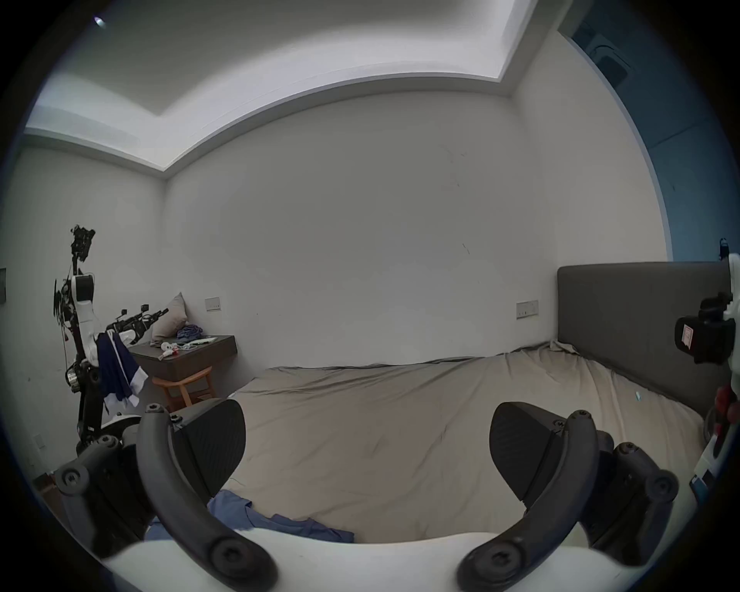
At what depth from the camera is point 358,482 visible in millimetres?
450

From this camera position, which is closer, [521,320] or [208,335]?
[521,320]

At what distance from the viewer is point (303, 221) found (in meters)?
1.278

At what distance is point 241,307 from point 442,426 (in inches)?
56.29

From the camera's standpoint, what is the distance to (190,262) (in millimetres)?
1425

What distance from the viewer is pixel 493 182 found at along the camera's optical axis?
1110 mm

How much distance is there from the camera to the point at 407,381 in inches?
41.03

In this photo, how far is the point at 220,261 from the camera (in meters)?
1.382

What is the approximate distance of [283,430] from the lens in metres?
0.696

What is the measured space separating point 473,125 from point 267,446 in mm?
2046

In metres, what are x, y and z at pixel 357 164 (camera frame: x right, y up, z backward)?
(-0.078, 0.827, -1.207)

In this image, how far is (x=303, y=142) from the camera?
4.047 ft

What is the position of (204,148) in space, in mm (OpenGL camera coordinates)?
(-1448, 1303, -1253)

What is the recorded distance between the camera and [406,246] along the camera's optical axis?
1.215 metres

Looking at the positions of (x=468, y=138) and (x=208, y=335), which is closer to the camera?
(x=468, y=138)

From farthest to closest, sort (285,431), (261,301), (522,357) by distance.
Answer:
(261,301), (522,357), (285,431)

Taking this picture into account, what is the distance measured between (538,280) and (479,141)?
98.0cm

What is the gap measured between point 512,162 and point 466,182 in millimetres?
414

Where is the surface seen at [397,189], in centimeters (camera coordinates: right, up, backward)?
(16.3, 63.6, -119.2)

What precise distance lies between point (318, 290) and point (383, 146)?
1003 millimetres

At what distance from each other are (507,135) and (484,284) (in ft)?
3.590

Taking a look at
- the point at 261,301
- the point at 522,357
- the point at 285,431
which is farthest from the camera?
the point at 261,301

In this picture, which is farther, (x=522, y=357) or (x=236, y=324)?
(x=236, y=324)
